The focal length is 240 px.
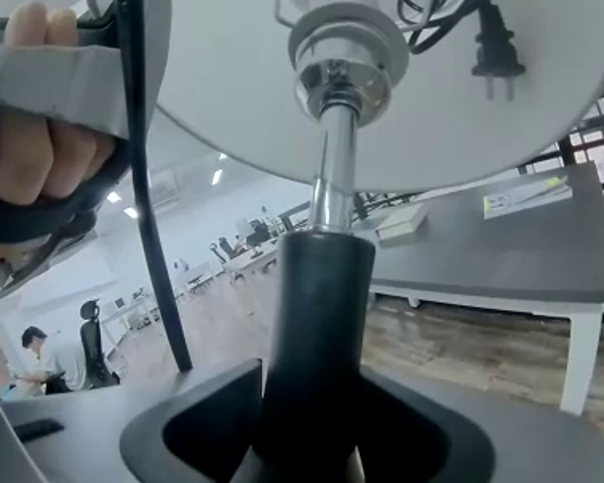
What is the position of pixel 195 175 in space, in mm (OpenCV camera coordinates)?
(-2124, -1314, 4521)

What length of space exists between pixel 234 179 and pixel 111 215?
2564mm

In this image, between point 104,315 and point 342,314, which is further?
point 104,315

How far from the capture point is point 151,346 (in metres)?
3.390

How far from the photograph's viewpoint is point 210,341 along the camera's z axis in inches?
110.30

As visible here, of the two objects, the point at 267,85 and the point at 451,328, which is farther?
the point at 451,328

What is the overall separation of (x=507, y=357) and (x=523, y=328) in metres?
0.206

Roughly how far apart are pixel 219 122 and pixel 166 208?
5155 mm

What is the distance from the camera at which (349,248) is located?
0.260 ft

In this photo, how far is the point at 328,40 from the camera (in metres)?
0.095

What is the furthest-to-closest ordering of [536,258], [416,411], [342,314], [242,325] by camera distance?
[242,325], [536,258], [342,314], [416,411]

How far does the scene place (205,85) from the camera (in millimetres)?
131

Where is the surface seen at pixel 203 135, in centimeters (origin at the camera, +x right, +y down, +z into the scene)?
(-6.5, -7.0, 14.6)

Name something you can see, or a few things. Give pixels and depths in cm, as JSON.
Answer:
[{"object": "black stem", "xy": [320, 295], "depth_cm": 7.8}]

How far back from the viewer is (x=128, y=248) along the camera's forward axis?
4.095 meters

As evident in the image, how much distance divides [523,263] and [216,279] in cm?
497.7

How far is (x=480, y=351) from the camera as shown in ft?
3.183

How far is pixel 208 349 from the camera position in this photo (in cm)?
264.6
